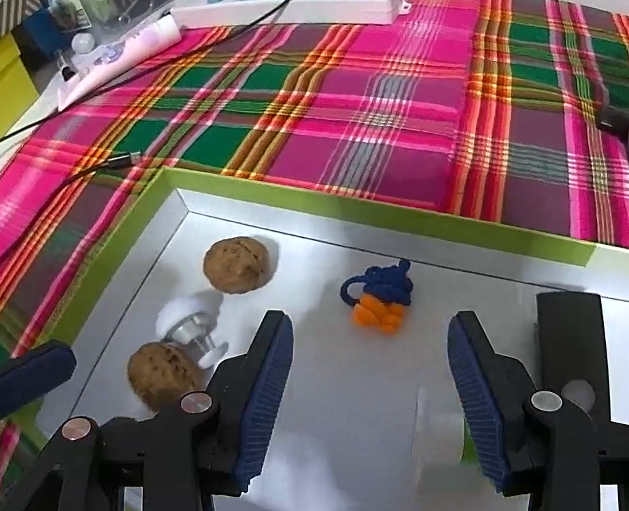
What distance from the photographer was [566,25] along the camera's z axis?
0.944ft

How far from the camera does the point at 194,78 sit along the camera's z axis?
1.052ft

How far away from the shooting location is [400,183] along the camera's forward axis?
21.1 cm

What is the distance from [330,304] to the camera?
0.18m

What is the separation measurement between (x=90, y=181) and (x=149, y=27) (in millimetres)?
192

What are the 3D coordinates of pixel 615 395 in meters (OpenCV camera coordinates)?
(0.114, 0.059, 0.126)

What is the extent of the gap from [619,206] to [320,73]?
0.22m

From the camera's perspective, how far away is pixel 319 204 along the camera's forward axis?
175 mm

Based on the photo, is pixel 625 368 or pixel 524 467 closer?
pixel 524 467

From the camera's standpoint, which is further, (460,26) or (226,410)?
(460,26)

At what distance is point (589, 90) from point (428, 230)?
19.2cm

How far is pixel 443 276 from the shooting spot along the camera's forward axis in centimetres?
17.4

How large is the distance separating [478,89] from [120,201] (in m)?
0.24

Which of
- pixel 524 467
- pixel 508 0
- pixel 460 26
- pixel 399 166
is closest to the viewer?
pixel 524 467

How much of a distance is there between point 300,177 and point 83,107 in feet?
0.86

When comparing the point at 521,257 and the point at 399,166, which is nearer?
the point at 521,257

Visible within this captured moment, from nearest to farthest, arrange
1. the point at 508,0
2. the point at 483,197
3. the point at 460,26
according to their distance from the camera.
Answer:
the point at 483,197 < the point at 460,26 < the point at 508,0

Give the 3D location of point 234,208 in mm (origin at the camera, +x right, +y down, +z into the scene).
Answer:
(-40, -22, 203)

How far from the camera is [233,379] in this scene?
0.301 feet

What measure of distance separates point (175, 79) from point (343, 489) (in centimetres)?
33.1

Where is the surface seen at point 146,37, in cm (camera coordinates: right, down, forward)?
(-17.3, -20.9, 35.0)

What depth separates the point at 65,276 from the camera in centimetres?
22.2

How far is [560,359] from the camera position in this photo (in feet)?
0.40
